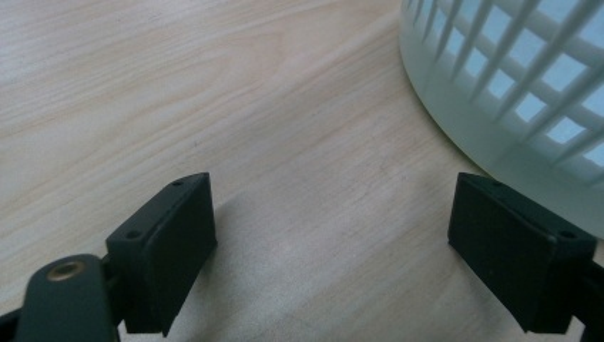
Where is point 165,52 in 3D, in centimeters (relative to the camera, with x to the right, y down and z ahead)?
(-6.5, -5.7, 14.6)

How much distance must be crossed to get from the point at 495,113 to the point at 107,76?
0.154 meters

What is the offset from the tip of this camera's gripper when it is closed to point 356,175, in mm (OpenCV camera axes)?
(10, -6, 1)

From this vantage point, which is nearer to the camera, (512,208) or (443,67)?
(512,208)

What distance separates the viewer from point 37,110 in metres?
0.128

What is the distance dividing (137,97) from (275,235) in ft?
0.283

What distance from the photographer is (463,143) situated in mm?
112

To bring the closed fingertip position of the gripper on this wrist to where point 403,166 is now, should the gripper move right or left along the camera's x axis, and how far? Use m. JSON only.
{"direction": "right", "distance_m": 0.029}

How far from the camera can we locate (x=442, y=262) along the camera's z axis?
99 millimetres

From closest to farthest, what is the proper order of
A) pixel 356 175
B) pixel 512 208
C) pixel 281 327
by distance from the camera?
pixel 512 208
pixel 281 327
pixel 356 175

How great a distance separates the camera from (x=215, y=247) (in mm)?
101

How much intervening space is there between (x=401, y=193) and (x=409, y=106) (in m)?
0.042

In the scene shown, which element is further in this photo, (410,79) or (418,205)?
(410,79)

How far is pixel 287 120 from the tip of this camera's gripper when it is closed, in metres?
0.035

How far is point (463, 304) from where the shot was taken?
9.3 cm

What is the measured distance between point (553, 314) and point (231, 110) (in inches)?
4.63

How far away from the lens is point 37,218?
10.5 cm

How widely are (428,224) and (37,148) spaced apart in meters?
0.148

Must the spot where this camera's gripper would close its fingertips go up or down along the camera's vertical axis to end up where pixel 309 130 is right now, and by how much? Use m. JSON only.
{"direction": "up", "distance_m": 0.024}

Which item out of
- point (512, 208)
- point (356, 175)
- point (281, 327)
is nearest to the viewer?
point (512, 208)

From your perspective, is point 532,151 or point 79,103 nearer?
point 532,151

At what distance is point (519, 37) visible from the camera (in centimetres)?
7.4

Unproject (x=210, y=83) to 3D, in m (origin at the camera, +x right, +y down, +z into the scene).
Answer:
(-0.041, -0.039, 0.136)

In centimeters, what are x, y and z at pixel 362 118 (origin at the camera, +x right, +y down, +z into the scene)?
(2.5, -2.1, 12.7)

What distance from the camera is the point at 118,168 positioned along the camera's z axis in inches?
4.52

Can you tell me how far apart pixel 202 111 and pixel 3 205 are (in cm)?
7.6

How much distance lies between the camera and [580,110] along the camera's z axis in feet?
0.234
